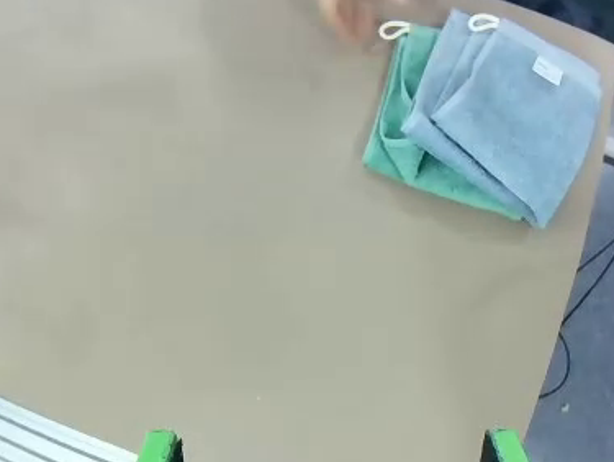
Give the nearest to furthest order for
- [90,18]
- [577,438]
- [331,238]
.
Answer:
[331,238] < [90,18] < [577,438]

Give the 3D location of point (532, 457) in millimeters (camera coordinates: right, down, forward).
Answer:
(589, 575, 1379)

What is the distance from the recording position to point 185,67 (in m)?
0.64

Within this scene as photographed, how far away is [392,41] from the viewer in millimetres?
626

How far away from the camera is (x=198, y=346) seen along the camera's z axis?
23.25 inches

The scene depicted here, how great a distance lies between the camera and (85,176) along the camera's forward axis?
630mm

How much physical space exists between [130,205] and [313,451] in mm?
322

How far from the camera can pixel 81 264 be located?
615 mm

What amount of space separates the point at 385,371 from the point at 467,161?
0.22m

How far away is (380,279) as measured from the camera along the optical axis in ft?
1.92

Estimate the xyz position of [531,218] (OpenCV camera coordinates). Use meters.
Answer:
(0.217, -0.015, 0.549)

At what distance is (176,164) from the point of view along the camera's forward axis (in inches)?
24.51

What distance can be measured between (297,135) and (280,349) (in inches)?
8.72

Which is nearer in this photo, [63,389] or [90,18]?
[63,389]

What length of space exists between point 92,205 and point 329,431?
1.150 ft

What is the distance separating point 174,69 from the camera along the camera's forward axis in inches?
25.22

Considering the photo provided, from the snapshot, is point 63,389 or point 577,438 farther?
point 577,438

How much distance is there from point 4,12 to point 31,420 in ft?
1.82

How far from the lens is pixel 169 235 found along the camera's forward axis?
61.1 cm

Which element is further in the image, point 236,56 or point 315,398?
point 236,56

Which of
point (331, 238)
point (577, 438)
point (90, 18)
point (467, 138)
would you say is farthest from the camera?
point (577, 438)

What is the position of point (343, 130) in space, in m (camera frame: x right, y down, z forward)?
(0.037, -0.105, 0.613)

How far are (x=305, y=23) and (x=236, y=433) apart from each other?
1.462 feet
